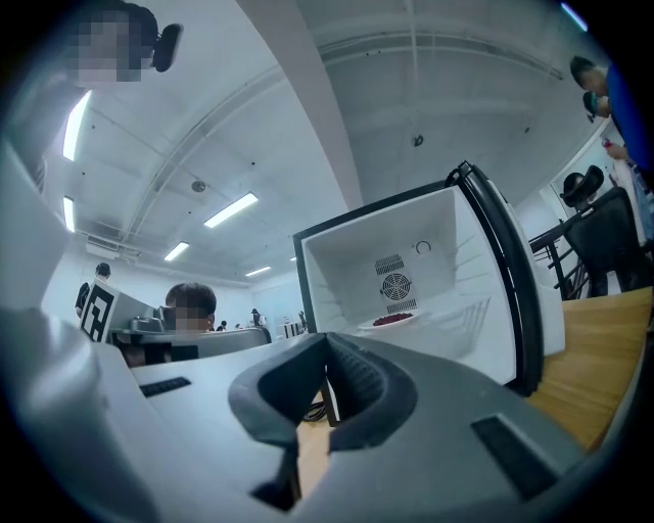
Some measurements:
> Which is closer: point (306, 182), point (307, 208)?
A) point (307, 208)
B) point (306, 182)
B
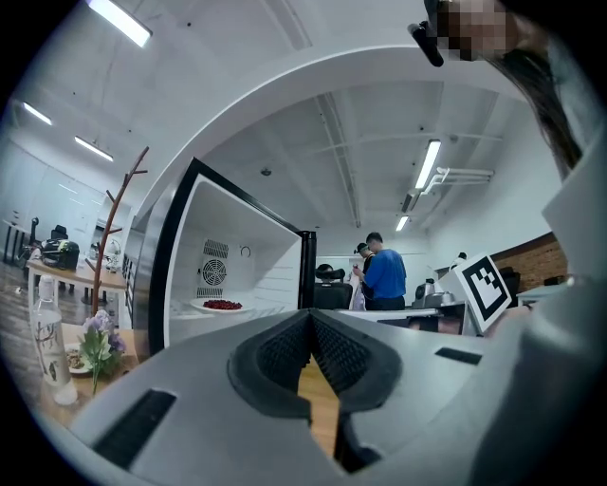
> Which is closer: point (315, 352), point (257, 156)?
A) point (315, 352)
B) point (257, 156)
A
